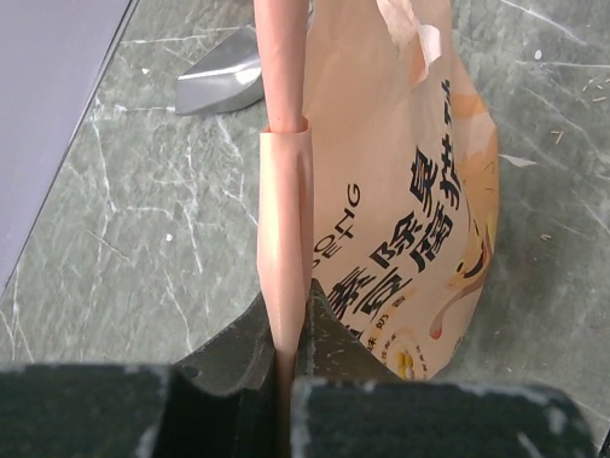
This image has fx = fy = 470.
estimated depth of point 298,52: 8.9 centimeters
farther object (point 157,244 | point 303,158): Point 157,244
greater camera distance (point 262,102, point 562,260): Point 262,102
point 193,104 distance from point 22,4: 31.0 centimeters
closer one (point 22,4, point 193,104): Point 193,104
